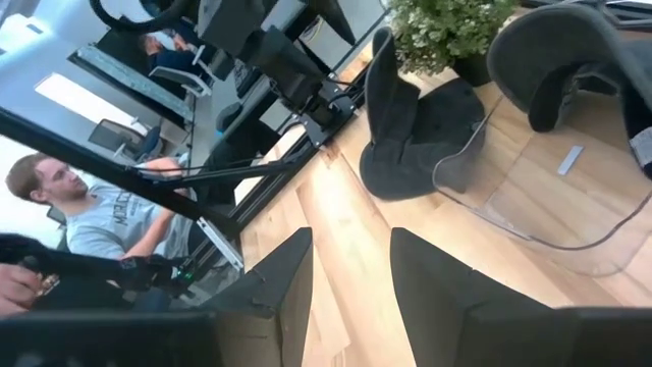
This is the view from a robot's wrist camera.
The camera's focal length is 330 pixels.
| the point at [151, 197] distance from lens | 27.8 inches |
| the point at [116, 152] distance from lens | 161.4 inches |
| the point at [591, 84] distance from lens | 15.1 inches |
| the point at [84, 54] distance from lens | 165.6 inches |
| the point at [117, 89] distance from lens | 178.0 inches |
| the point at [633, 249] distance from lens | 11.9 inches |
